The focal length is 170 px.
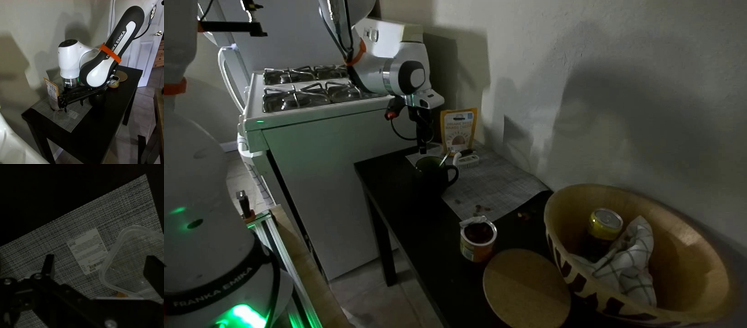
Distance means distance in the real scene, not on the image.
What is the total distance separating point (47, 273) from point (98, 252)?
0.123 meters

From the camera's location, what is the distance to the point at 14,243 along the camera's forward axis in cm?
22.1

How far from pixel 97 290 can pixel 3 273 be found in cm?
14.5

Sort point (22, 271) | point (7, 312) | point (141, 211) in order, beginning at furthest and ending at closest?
point (22, 271) > point (141, 211) > point (7, 312)

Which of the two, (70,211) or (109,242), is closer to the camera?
(70,211)

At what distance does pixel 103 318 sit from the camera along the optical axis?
0.074 metres

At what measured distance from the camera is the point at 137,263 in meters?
0.248

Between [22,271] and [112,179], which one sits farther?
[22,271]

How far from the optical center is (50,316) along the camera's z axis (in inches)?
3.87

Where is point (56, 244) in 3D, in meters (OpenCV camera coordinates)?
(-0.035, -0.002, 0.227)

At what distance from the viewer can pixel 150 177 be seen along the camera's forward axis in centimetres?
20.2

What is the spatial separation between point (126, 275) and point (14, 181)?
0.651 ft

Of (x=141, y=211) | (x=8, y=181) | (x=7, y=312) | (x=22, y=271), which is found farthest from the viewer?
(x=22, y=271)

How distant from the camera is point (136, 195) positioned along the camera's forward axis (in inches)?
8.23

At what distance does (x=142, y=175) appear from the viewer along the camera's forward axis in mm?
200

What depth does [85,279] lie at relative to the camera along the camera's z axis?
0.254m

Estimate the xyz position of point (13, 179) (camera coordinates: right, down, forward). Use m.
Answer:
(-0.081, -0.077, 0.190)

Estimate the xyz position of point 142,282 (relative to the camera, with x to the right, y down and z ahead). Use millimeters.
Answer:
(91, 56, 262)

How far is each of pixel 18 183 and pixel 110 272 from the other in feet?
0.567

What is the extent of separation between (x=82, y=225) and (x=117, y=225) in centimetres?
4.5

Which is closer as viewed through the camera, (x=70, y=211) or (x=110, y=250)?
(x=70, y=211)

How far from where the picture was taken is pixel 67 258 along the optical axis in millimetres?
237
